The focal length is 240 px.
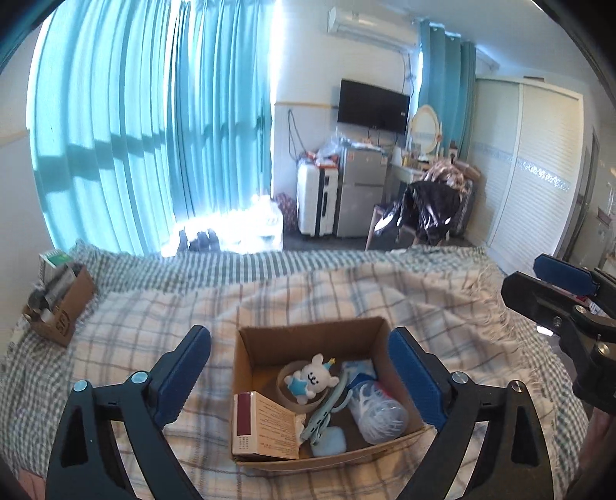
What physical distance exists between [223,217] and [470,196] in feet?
8.62

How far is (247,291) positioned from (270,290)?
52 millimetres

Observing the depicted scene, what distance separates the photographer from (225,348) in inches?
14.46

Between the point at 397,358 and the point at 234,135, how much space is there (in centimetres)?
222.3

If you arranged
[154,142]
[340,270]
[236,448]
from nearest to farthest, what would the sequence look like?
[236,448] < [340,270] < [154,142]

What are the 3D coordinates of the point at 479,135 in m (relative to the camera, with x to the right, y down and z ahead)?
(2.071, -1.466, 1.821)

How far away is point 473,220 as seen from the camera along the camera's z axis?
215.9 cm

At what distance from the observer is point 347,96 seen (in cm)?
166.5

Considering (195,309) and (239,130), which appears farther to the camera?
(239,130)

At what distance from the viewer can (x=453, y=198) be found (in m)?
1.17

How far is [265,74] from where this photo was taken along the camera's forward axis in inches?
63.09

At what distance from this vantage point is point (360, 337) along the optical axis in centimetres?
35.3

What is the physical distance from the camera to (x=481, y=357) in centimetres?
30.7

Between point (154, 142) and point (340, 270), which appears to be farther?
point (154, 142)

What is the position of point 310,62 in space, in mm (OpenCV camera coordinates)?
(100, -1744, 1499)

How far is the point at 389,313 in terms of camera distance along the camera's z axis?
1.442ft

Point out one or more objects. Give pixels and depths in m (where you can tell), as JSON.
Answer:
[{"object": "tape ring", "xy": [287, 400]}, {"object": "suitcase", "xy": [318, 200], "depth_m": 1.847}, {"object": "pale green clip", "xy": [323, 415], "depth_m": 0.274}, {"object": "open cardboard box", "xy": [308, 335], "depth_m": 0.335}]

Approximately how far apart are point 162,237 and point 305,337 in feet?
5.76
